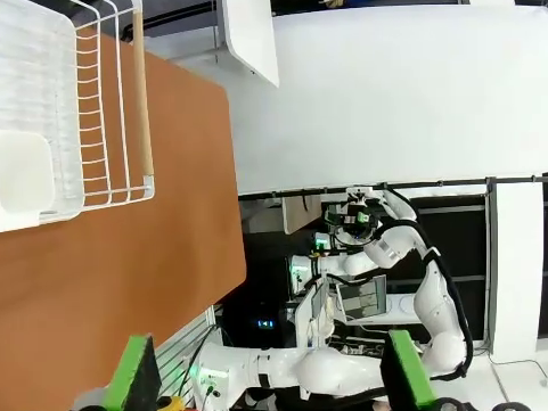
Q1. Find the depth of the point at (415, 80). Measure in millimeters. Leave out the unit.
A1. 1620

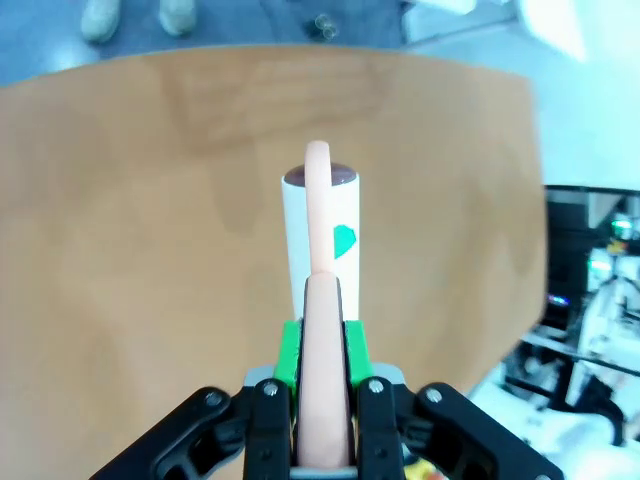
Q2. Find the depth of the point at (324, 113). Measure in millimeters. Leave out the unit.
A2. 373

